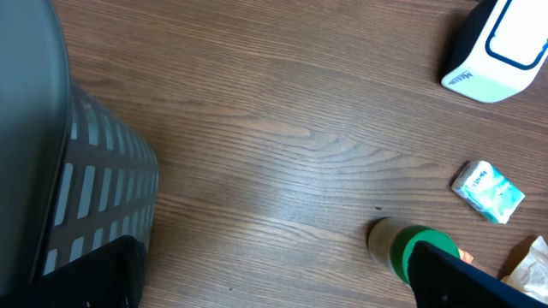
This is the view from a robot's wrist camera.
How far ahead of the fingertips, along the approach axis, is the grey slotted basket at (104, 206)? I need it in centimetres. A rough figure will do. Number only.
7
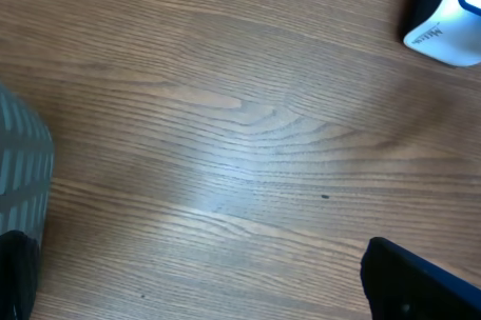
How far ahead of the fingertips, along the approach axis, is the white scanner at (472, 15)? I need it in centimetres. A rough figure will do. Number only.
28
